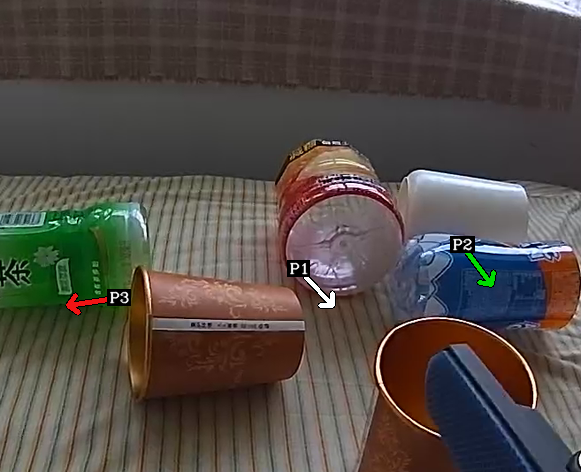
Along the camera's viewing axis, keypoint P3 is 329 mm out.
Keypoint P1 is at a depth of 371 mm.
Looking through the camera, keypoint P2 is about 322 mm away.
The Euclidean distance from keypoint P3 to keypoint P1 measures 176 mm.
